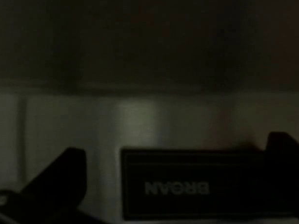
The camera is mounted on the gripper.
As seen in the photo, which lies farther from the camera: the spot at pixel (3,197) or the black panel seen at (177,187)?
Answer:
The black panel seen at (177,187)
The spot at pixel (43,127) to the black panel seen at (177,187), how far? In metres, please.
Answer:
About 0.064 m
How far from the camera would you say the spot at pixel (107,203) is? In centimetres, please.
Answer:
About 14.8 cm
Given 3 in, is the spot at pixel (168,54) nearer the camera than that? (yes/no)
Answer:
No
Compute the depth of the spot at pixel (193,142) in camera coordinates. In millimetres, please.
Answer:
About 167 mm
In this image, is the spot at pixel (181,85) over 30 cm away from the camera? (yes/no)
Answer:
No
